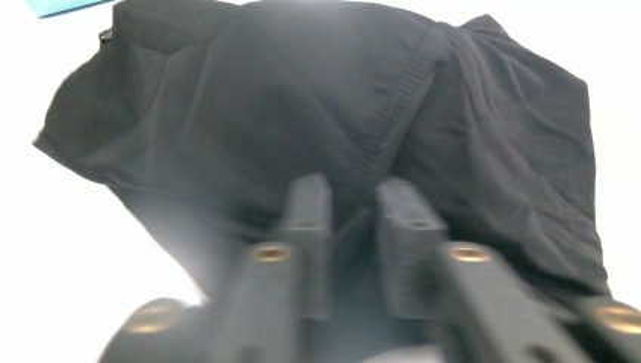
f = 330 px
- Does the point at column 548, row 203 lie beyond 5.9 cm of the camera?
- yes
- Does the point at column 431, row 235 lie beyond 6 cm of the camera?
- yes
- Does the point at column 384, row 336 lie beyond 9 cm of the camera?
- yes
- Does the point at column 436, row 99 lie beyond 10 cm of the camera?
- yes
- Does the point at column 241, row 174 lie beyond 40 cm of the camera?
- no
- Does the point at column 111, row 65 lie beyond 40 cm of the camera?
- no
